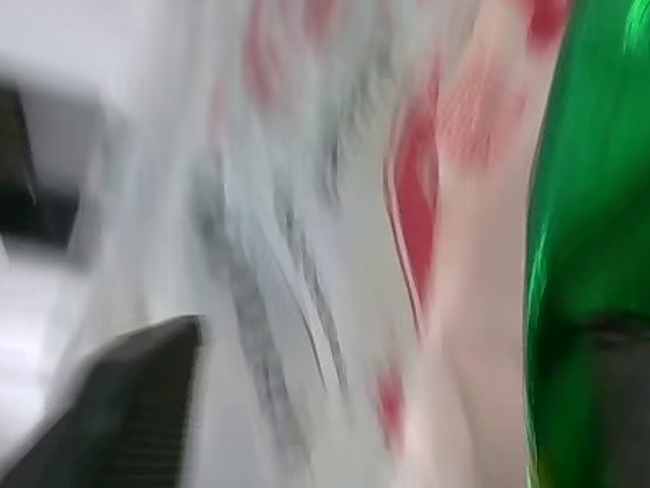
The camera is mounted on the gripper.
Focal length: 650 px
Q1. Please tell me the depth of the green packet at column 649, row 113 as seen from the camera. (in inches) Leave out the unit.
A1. 3.6

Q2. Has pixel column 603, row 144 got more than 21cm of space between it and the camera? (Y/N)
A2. N

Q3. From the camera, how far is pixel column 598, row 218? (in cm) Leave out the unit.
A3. 9.4

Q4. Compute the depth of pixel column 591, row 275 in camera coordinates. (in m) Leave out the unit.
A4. 0.096

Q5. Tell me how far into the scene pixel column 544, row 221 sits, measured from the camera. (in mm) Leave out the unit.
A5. 97

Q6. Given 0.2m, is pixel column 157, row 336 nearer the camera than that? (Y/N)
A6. Y

